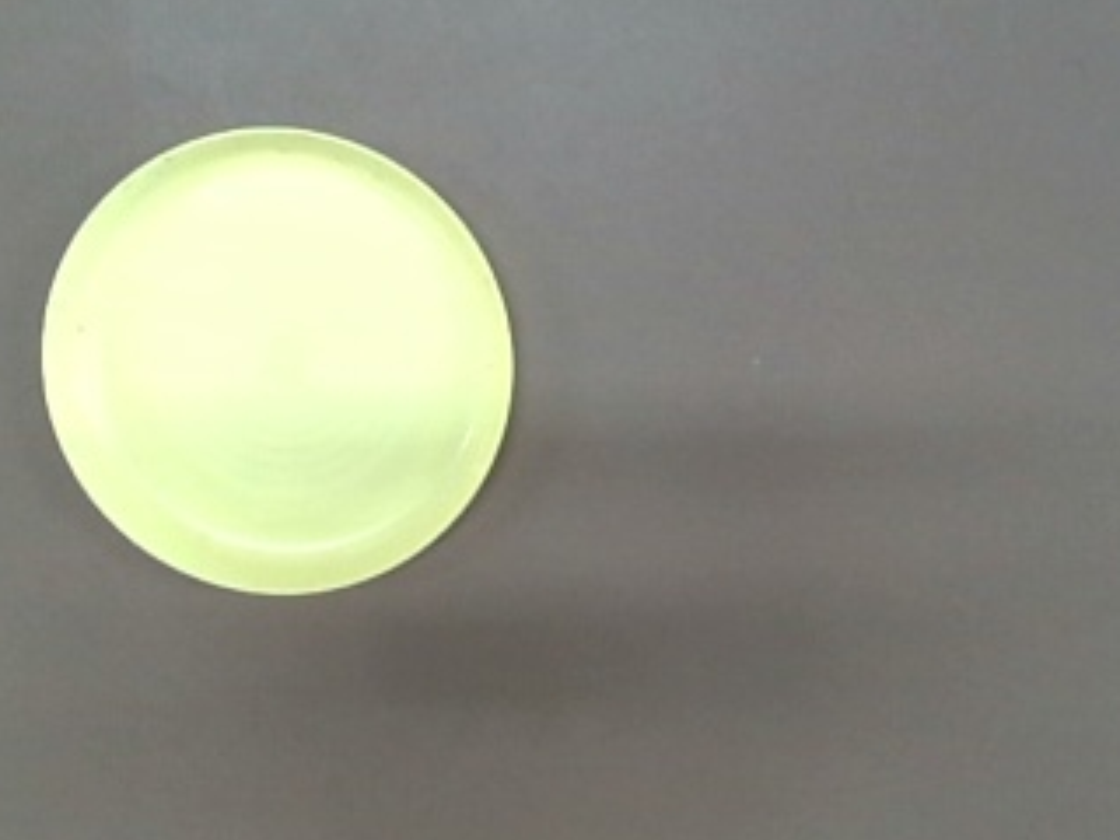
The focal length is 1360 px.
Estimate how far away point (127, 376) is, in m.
0.550
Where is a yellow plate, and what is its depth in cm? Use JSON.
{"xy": [278, 369], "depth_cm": 55.0}
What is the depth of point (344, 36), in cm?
53.1
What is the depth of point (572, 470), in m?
0.558
